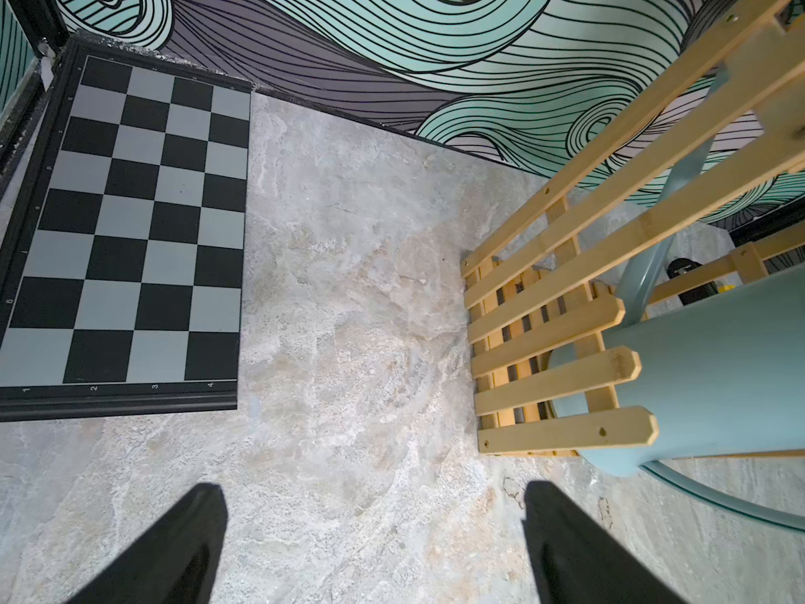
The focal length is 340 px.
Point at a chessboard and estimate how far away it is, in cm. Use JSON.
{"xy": [107, 330], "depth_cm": 24.2}
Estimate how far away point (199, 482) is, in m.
0.259
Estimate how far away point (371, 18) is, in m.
0.388
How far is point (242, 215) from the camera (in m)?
0.308
